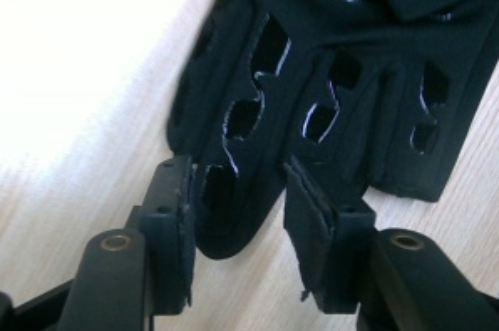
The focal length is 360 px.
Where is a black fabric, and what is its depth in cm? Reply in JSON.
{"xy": [335, 79], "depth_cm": 11.5}
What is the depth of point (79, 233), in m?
0.130
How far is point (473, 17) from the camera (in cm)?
11.9
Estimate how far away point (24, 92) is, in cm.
12.9
